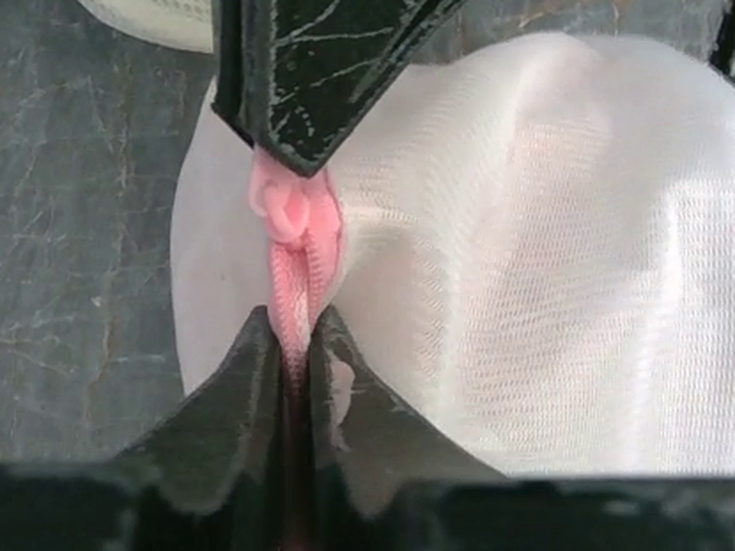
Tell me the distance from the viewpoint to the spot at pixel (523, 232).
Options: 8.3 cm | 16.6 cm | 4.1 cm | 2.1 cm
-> 16.6 cm
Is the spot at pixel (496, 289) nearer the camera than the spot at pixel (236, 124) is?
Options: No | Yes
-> No
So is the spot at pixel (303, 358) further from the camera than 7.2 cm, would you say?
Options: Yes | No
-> Yes
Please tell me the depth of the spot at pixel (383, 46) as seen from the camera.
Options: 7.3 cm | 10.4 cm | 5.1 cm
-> 10.4 cm
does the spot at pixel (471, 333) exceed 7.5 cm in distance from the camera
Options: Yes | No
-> Yes
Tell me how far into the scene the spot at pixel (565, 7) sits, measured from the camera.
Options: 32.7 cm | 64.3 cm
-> 32.7 cm
